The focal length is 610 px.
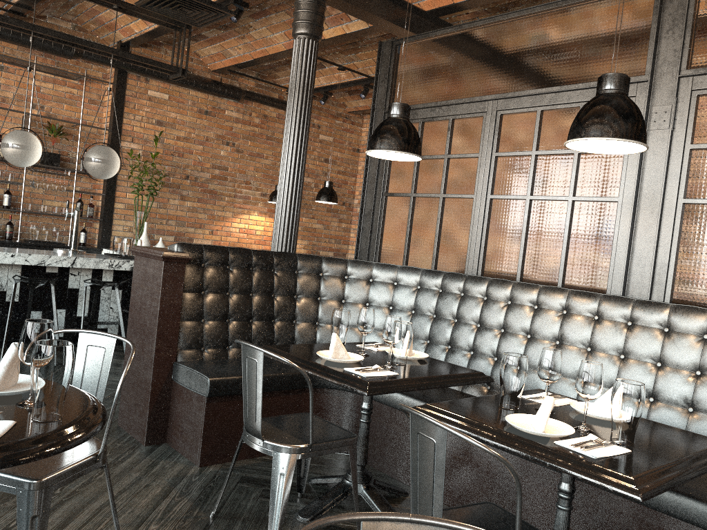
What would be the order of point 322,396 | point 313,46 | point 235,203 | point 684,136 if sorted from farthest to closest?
point 235,203 → point 313,46 → point 322,396 → point 684,136

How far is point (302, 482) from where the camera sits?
3.12m

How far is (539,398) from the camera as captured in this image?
2.58m

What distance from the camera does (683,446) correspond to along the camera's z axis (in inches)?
83.2

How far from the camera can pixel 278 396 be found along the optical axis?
12.1ft

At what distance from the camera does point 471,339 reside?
3.79 meters

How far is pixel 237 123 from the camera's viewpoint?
29.3ft

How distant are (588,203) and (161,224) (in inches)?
239

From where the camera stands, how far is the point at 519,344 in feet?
11.6

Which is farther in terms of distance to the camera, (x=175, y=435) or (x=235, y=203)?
(x=235, y=203)

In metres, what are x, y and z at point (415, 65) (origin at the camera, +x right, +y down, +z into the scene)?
(0.51, -1.64, 5.02)

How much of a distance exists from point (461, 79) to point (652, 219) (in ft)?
6.05

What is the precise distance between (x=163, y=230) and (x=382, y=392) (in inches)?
254

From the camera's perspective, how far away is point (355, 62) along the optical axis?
7.83m

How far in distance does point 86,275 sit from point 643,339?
16.6 feet

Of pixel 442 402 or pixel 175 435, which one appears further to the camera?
pixel 175 435

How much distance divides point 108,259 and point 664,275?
15.9ft

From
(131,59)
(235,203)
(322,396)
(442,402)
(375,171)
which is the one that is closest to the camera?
(442,402)

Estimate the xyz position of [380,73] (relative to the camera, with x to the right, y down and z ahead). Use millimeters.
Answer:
(231, -1666, 5323)

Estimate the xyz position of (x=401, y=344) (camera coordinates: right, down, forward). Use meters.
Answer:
(0.23, 0.39, 2.97)

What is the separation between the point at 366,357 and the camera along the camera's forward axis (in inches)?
122

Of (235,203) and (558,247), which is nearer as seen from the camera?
(558,247)

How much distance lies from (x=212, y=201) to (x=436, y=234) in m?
4.88
